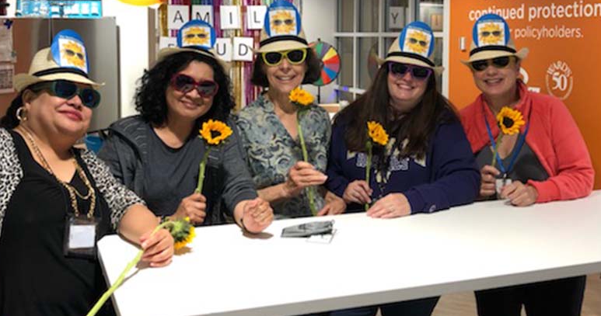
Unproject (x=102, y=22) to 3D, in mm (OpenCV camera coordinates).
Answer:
(-1800, -1235, 6916)

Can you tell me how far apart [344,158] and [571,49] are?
160 inches

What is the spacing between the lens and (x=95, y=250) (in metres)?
1.96

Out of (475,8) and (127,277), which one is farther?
(475,8)

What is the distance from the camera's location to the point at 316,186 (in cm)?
273

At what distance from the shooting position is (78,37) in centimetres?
219

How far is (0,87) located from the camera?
5.89 m

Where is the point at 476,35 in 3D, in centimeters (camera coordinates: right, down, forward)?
(66, -46, 287)

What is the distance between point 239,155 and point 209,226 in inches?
10.0

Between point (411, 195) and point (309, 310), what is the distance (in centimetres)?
86

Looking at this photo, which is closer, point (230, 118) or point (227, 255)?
point (227, 255)

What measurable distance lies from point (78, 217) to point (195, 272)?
327 mm

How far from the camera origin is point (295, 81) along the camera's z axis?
2720 mm

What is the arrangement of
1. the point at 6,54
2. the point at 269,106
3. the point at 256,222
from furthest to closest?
the point at 6,54, the point at 269,106, the point at 256,222

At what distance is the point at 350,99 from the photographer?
10.4 meters

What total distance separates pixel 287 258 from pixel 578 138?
1.26 m

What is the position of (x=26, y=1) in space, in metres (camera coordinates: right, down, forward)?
(-2.38, -1.36, 6.61)

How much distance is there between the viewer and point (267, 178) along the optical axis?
265 cm

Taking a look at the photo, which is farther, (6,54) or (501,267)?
(6,54)

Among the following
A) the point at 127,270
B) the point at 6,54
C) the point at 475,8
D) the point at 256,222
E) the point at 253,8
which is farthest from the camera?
the point at 253,8

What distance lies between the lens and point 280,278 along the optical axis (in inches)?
74.6

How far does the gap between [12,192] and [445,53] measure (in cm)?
655

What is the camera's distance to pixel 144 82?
8.29 feet
